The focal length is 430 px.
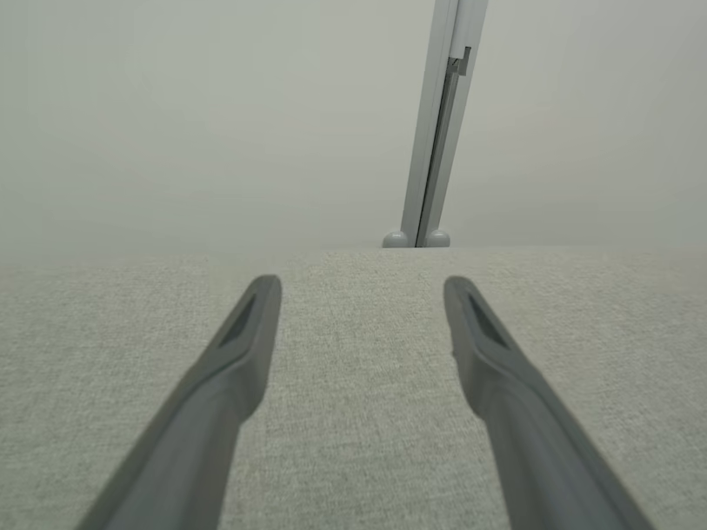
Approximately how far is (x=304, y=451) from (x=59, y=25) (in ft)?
1.719

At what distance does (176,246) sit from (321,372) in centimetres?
45.9

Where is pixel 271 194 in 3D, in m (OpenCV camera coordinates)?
(-0.110, -0.097, 0.581)

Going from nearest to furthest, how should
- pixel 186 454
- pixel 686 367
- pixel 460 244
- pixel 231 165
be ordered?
1. pixel 186 454
2. pixel 686 367
3. pixel 231 165
4. pixel 460 244

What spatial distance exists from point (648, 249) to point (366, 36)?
1.265 feet

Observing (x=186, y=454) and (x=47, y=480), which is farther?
(x=47, y=480)

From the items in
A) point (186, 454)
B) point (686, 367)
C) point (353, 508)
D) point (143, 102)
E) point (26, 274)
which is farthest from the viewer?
point (143, 102)

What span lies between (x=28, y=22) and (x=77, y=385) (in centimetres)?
45.8

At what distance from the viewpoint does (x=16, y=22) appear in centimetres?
44.2

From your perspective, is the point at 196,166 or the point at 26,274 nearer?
the point at 26,274

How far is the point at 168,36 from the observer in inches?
18.53

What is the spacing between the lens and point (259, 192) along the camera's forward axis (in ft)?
1.893

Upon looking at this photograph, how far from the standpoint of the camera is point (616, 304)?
273mm

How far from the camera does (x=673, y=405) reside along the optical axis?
192 millimetres

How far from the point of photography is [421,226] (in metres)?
0.660

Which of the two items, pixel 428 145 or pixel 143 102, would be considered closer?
pixel 143 102

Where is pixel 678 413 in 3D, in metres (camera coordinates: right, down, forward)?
(0.152, 0.069, 0.189)

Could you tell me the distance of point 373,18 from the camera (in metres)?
0.492

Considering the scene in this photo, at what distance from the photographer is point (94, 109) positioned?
0.496 metres

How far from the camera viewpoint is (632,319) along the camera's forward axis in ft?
0.840

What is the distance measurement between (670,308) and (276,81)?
46.1 centimetres

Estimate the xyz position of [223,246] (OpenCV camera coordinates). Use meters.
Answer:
(-0.181, -0.027, 0.604)

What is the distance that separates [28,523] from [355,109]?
0.505 metres
